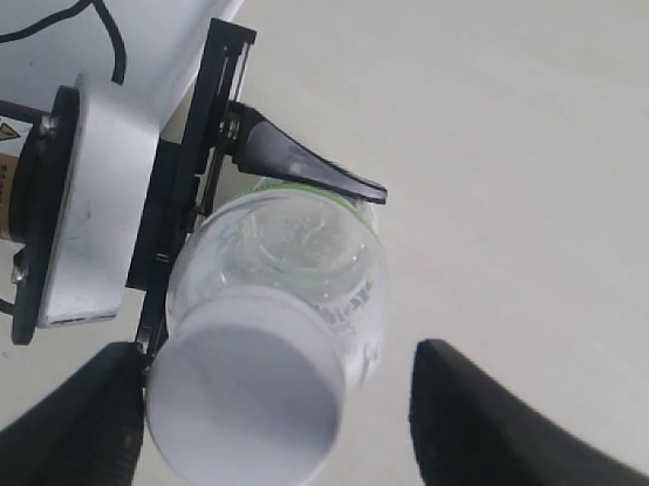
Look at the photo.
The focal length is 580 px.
> For the bottle cap located at (246, 415), what's the left/right correction for the gripper in centimetres? Count left as positive.
0.7
> Left/right offset of the tray located at (134, 0) with respect to the end effector in centimetres? Count left as positive.
8.2
> you need to point at the tray located at (134, 0) - up or down in your camera picture?
up
> How much reach is still needed along the approach axis to get level with the tray located at (134, 0) in centimetres?
27.4
> So how far away from us is the bottle cap located at (246, 415) in this picture in centimetres?
11.1
